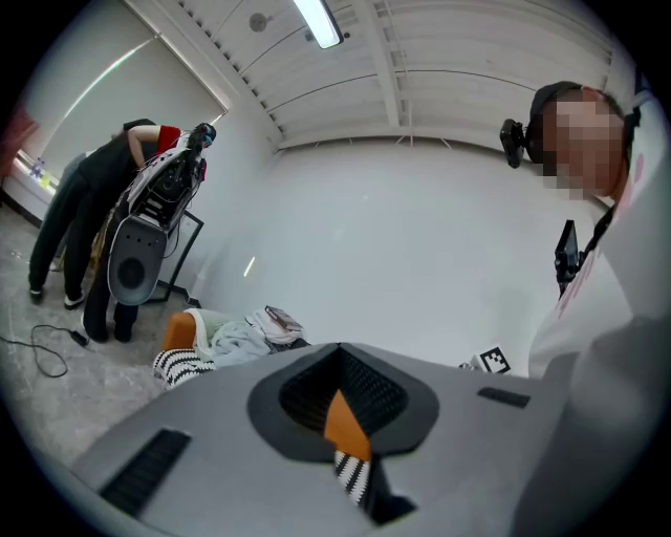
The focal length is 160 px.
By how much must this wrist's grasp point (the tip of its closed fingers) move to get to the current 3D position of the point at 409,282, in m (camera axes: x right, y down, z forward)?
(0.422, 0.039, 0.794)

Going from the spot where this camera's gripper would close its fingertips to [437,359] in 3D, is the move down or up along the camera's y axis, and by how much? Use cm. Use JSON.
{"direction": "down", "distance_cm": 43.7}

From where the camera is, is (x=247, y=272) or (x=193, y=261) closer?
(x=247, y=272)

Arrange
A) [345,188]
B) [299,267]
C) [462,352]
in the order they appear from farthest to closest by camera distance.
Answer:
1. [345,188]
2. [299,267]
3. [462,352]

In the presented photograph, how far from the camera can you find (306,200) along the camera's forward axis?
4.944ft

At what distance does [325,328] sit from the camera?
0.975 m

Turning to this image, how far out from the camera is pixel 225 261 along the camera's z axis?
5.472ft

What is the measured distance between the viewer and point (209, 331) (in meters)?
0.654

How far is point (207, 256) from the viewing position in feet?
6.027

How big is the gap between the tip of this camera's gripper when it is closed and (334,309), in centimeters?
92.0

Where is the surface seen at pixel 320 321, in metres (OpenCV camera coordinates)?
(-0.116, 0.356, 1.006)

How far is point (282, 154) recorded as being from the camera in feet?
7.318

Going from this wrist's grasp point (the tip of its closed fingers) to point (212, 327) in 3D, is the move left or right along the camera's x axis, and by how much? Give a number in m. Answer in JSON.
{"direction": "left", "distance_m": 0.671}

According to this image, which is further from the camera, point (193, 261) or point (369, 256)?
point (193, 261)

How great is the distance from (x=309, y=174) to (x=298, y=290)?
136.0 cm

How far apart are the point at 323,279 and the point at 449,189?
120.0 cm

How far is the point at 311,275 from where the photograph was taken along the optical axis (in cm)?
116.0

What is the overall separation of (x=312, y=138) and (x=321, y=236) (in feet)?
5.235

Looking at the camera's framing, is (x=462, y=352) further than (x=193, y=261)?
No

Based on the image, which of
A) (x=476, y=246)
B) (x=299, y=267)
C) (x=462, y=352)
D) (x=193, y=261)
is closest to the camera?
(x=462, y=352)

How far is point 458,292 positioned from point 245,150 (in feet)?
9.657

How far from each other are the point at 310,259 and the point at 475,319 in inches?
45.48

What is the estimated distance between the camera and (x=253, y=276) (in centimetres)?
138.9

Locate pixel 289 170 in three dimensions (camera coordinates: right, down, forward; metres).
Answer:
(-0.652, -1.319, 1.908)

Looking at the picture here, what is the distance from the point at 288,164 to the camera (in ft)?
6.572

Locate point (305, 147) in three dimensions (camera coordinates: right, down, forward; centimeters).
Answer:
(-49.1, -183.1, 205.0)

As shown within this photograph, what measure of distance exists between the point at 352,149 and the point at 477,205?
144.6 cm
